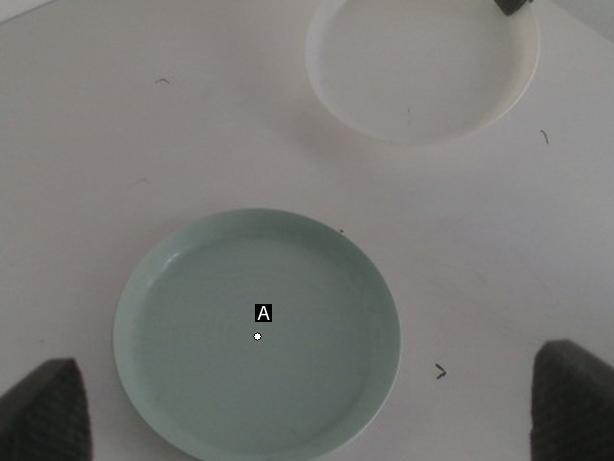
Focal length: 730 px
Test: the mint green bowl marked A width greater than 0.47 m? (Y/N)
N
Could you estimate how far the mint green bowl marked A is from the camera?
0.516 m
